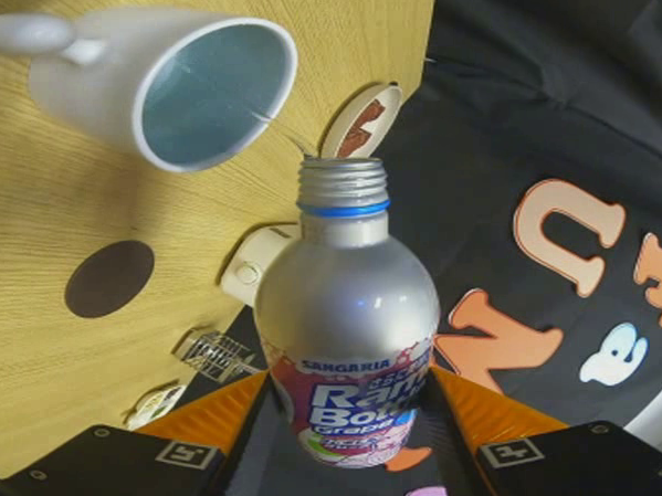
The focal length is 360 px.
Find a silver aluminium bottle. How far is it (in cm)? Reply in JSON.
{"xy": [348, 309], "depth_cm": 10.1}
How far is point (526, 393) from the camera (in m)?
0.705
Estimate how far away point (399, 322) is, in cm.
10.5
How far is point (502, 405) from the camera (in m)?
0.102
